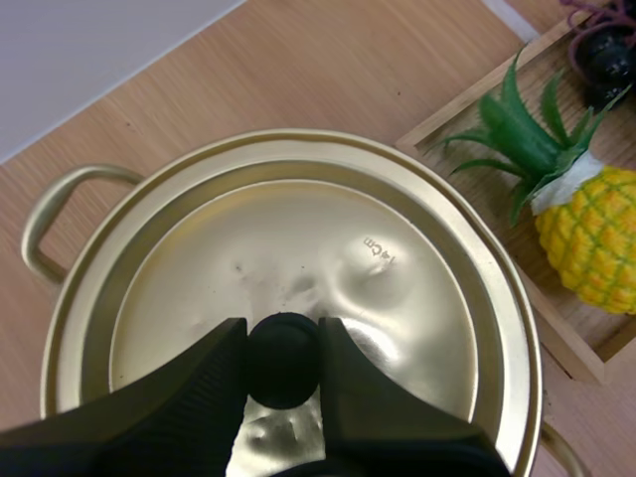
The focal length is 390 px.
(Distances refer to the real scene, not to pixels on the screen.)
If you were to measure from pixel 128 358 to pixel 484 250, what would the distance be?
14.1 cm

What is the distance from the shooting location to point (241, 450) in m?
0.127

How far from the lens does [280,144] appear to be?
15.5 centimetres

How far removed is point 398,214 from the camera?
0.157 metres

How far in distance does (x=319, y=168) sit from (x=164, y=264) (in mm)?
72

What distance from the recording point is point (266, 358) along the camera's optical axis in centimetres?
11.9

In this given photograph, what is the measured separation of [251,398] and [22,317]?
176mm

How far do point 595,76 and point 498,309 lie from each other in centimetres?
15.2

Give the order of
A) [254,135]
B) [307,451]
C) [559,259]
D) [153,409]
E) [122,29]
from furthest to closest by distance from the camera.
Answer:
[122,29]
[559,259]
[254,135]
[307,451]
[153,409]

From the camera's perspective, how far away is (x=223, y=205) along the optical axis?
0.152 metres

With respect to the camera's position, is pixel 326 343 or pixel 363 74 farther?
pixel 363 74

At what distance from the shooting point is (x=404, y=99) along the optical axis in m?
0.245

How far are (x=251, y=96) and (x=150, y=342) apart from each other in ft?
0.545

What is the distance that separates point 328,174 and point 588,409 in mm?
192

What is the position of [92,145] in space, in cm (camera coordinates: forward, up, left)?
(24.1, 5.8, 14.6)

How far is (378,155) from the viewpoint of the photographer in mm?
157

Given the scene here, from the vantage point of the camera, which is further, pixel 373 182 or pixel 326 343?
pixel 373 182

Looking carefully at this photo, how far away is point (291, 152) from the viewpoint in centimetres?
15.5

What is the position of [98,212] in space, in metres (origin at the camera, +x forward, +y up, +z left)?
(0.232, 0.015, 0.137)

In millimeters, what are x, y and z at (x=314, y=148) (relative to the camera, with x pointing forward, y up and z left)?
(157, 36, 4)

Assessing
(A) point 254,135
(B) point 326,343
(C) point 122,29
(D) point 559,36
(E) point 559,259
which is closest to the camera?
(B) point 326,343

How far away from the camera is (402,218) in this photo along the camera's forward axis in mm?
156

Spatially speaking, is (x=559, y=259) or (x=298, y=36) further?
(x=298, y=36)
